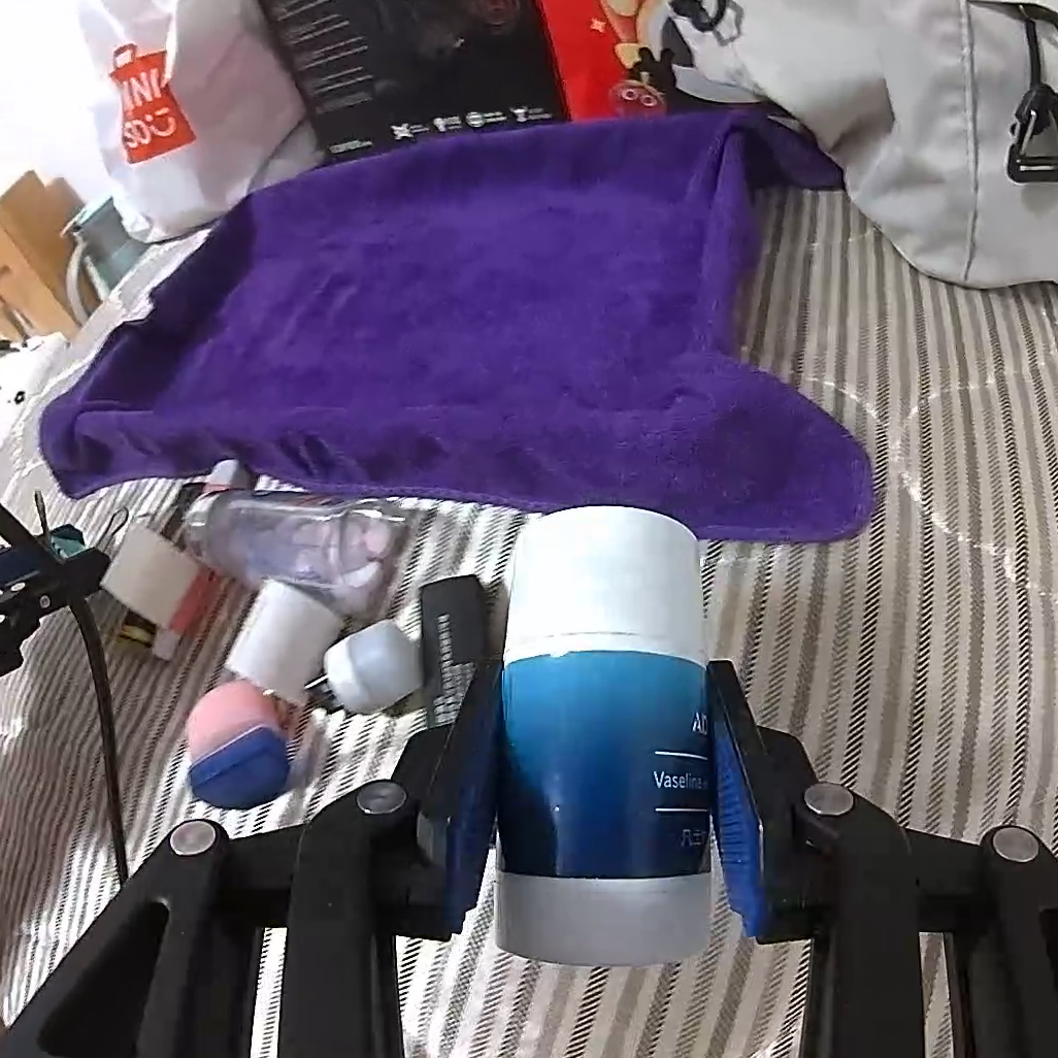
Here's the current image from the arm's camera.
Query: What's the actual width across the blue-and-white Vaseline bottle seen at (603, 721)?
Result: 33 millimeters
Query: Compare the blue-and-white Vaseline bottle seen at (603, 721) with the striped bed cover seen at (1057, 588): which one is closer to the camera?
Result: the blue-and-white Vaseline bottle
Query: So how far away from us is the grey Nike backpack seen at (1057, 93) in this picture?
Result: 139 millimeters
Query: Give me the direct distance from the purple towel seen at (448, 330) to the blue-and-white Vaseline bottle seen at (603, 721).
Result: 211 millimeters
